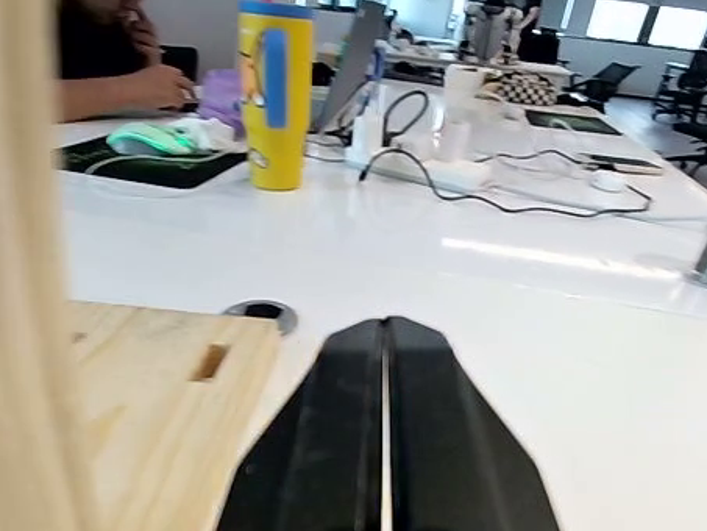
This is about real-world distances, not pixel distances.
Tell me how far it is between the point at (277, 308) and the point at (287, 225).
18.3 cm.
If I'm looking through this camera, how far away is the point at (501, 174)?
81.4 cm.
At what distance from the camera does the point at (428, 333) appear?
8.4 cm.
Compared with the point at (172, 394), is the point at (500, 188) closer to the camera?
No.
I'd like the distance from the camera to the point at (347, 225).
54.9 cm.
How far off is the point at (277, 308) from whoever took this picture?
36.8 cm.
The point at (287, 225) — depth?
53.3 cm.
